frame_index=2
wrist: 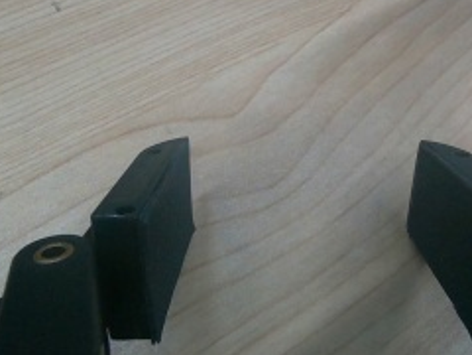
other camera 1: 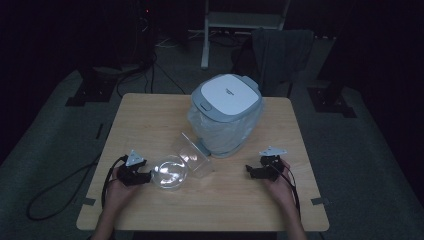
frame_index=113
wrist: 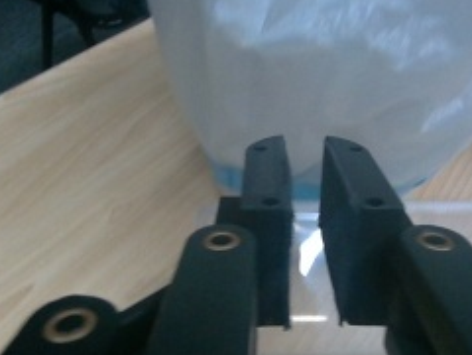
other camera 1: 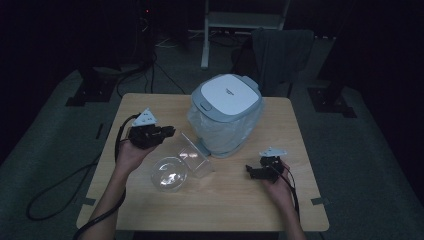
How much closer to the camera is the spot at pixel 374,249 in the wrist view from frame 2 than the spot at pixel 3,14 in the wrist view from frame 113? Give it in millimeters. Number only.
1503
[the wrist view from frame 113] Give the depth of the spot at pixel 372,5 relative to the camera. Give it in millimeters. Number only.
144
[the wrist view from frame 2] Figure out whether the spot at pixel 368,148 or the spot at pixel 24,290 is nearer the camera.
spot at pixel 24,290
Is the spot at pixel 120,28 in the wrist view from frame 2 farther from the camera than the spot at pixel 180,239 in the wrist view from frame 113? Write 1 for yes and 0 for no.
0
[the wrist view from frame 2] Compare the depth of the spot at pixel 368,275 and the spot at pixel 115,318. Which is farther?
spot at pixel 368,275
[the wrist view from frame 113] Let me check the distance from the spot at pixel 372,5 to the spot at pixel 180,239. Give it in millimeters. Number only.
210
